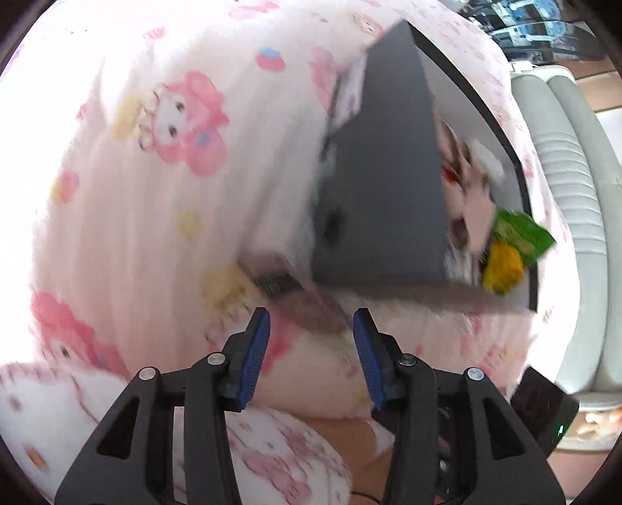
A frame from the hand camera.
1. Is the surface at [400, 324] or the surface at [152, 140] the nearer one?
the surface at [152, 140]
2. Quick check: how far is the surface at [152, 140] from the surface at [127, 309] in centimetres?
10.6 cm
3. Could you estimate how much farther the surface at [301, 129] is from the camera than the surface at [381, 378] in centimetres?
9.6 cm
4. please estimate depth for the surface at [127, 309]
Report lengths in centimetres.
10.8 cm
